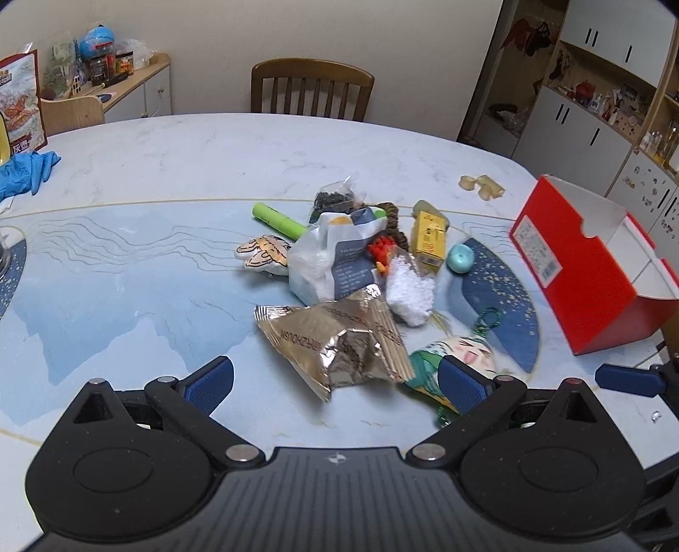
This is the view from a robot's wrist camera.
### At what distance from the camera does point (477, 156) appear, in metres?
Maybe 0.607 metres.

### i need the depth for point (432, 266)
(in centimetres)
Around 30.9 centimetres.

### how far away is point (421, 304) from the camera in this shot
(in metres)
Depth: 0.267 metres.

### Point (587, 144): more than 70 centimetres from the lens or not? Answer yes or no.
yes

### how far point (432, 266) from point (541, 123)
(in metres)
My estimate is 2.564 metres.

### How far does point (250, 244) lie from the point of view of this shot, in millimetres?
The depth is 267 millimetres.

